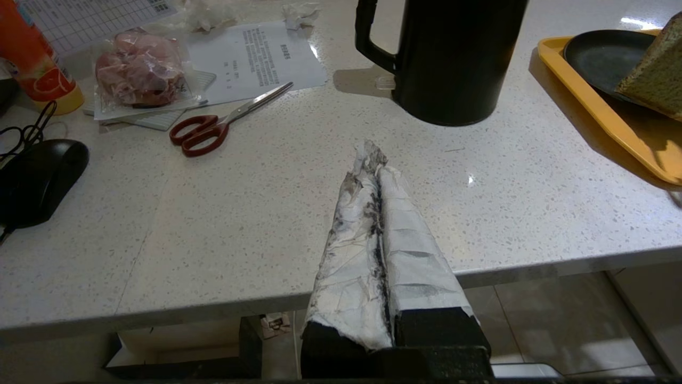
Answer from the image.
How far off is point (256, 88) from whoever took this picture?
476 millimetres

Point (256, 88) from point (563, 330), distance?
1149 millimetres

Looking at this photo, what's the depth of point (227, 116)?
430 millimetres

How far is point (478, 208) from me, looking through this camera?
350 millimetres

